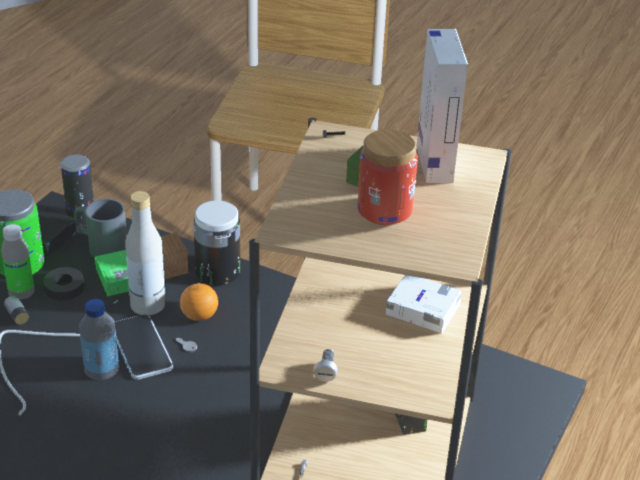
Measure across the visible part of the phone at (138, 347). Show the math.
Actual size ≈ 6.9 cm
Edges: (122, 355), (159, 338)
Apparent size = √((159 − 122)² + (355 − 338)²) = 41 px
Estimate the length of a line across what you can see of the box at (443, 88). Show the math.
Actual size ≈ 19.8 cm
Edges: (434, 182), (449, 29)
Apparent size = √((449 − 434)² + (182 − 29)²) = 154 px
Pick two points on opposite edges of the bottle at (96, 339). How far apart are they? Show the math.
Actual size ≈ 5.3 cm
Edges: (81, 341), (115, 337)
Apparent size = √((115 − 81)² + (341 − 337)²) = 34 px
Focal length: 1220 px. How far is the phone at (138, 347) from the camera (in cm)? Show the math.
Distance from the camera = focal length × actual size ÷ apparent size = 1220 × 6.9 ÷ 41 = 205.3 cm
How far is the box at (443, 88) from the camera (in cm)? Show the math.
Distance from the camera = focal length × actual size ÷ apparent size = 1220 × 19.8 ÷ 154 = 156.9 cm
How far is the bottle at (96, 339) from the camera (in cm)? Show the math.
Distance from the camera = focal length × actual size ÷ apparent size = 1220 × 5.3 ÷ 34 = 190.2 cm
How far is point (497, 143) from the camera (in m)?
4.223
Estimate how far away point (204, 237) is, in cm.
210.5
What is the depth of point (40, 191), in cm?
391.7
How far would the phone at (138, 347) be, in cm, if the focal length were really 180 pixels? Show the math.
Distance from the camera = focal length × actual size ÷ apparent size = 180 × 6.9 ÷ 41 = 30.3 cm
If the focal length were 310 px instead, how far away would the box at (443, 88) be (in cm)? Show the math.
Distance from the camera = focal length × actual size ÷ apparent size = 310 × 19.8 ÷ 154 = 39.9 cm
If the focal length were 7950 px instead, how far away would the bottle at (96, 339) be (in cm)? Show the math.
Distance from the camera = focal length × actual size ÷ apparent size = 7950 × 5.3 ÷ 34 = 1239.3 cm
